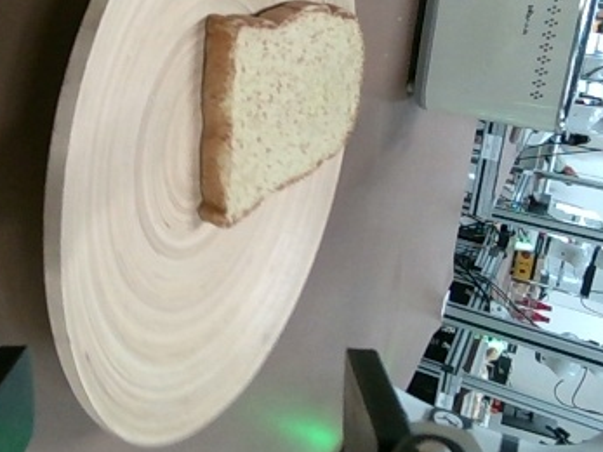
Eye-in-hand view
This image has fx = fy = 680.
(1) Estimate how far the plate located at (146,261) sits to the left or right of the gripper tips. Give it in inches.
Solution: For the plate: 1.2 inches left.
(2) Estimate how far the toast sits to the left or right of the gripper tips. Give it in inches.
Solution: For the toast: 1.5 inches right.
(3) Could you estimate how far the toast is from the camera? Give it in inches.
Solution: Its depth is about 15.3 inches.
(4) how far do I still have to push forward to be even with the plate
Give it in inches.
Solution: 6.6 inches more.
